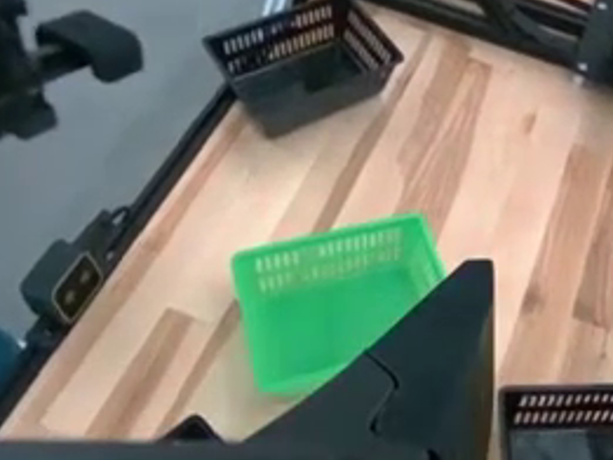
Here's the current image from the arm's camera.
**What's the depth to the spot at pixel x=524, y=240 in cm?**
I'd estimate 67.1 centimeters.

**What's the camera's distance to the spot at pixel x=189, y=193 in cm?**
Maybe 71.2 centimeters.

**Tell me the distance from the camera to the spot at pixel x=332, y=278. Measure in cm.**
I'd say 66.2 centimeters.

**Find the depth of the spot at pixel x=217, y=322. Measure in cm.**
The camera is 64.3 centimeters from the spot at pixel x=217, y=322.

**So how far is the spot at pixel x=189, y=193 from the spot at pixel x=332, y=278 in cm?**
Somewhere around 15.1 centimeters.

